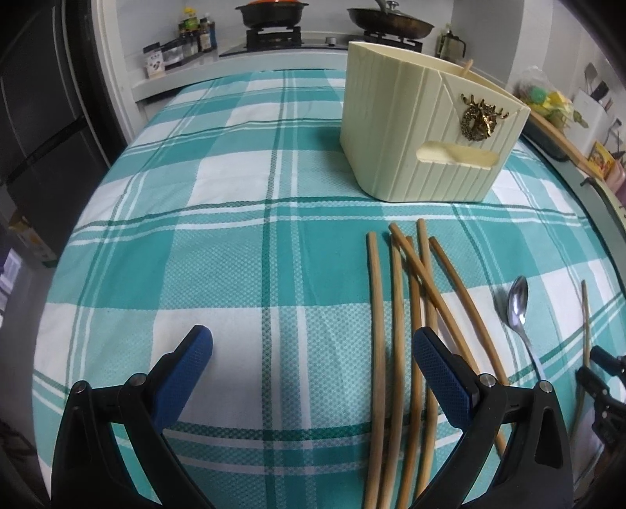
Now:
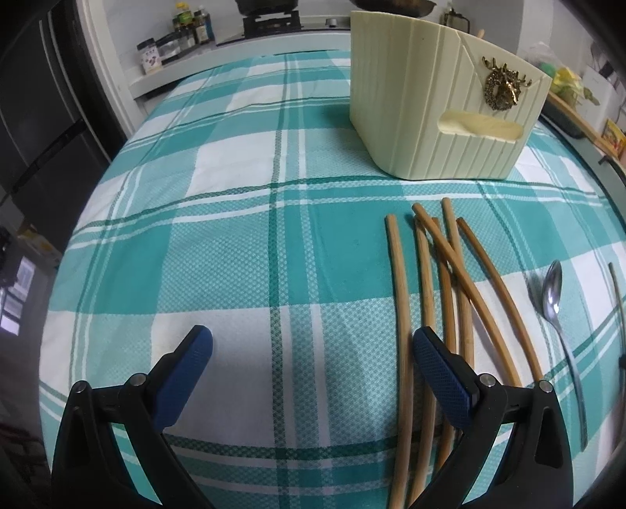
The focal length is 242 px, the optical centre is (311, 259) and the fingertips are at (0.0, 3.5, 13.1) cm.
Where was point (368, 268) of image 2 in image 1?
[348, 277]
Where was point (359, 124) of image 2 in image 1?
[347, 148]
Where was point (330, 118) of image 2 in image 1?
[321, 139]
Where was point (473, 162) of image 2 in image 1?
[449, 186]
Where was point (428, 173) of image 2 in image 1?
[406, 196]
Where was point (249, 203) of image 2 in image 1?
[245, 216]
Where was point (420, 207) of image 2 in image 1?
[395, 227]
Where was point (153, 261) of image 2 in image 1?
[155, 262]
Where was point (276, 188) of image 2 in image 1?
[270, 204]
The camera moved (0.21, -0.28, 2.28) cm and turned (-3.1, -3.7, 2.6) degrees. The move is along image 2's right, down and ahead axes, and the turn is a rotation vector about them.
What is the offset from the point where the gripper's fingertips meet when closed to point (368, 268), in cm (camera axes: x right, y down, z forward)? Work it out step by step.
Match in image 1: (348, 277)
Lens distortion: small
Without the rotation = (348, 277) rotated by (3.1, 3.7, -2.6) degrees = (365, 262)
Shift in y = 262 - 268 = -6 px, too small to triangulate
Depth by eye ~ 13.6 cm
Right of the camera = (x - centre x) * depth / focal length = (368 - 311) * 13.6 / 242 = 3.2 cm
Down from the camera = (y - centre y) * depth / focal length = (268 - 259) * 13.6 / 242 = 0.5 cm
From the fingertips = (right, down, depth) - fingertips = (3.2, 0.5, 13.6) - (0.0, 3.5, 13.1) = (3.2, -3.0, 0.5) cm
Between the fingers? no
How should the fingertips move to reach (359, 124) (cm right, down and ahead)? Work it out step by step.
Match in image 1: (347, 148)
Lens distortion: too large to triangulate
Depth by eye ~ 19.5 cm
Right of the camera ~ 4.4 cm
Down from the camera ~ -12.4 cm
From the fingertips = (right, down, depth) - fingertips = (4.4, -12.4, 19.5) - (0.0, 3.5, 13.1) = (4.4, -15.9, 6.4) cm
Between the fingers? no
